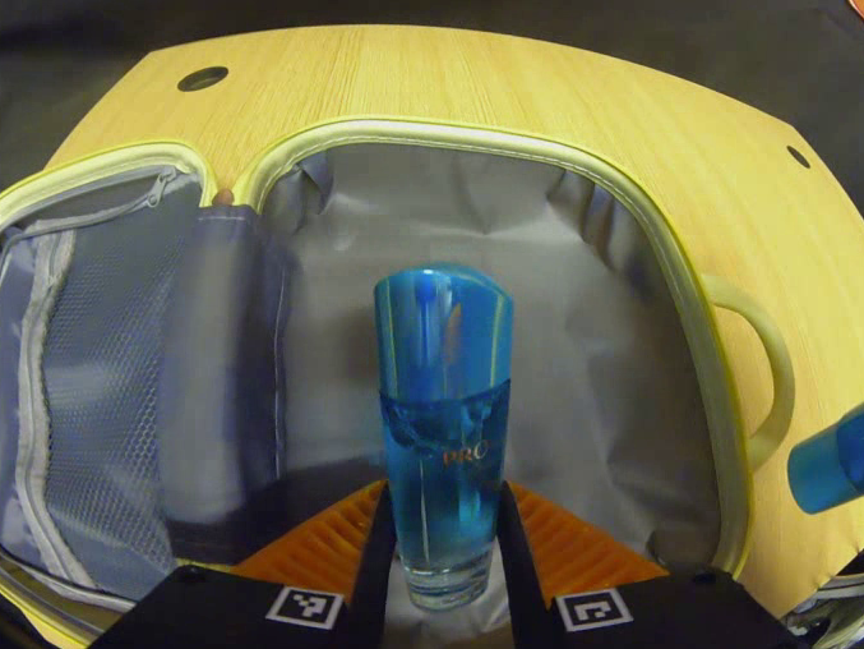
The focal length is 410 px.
<question>What's the minimum gripper opening that fits around the blue bottle at (442, 304)?
A) 1.0 cm B) 3.4 cm C) 0.5 cm D) 1.8 cm</question>
<answer>B</answer>
<question>What distance separates the blue bottle at (442, 304) from the camera?
A) 9.8 cm B) 2.4 cm C) 20.1 cm D) 4.8 cm</question>
<answer>A</answer>
